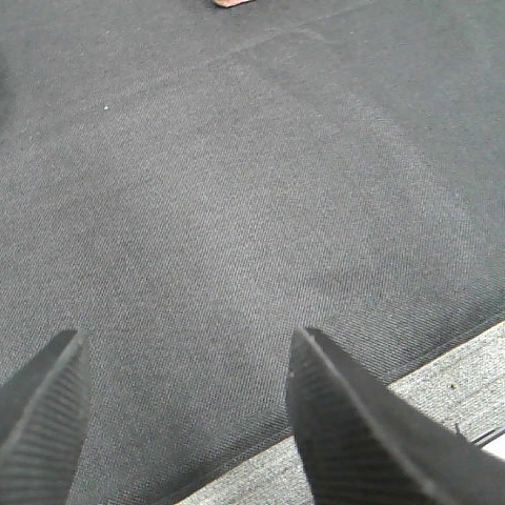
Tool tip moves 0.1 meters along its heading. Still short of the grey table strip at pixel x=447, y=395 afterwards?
yes
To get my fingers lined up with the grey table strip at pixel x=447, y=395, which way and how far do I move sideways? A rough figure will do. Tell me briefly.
0.16 meters right or so.
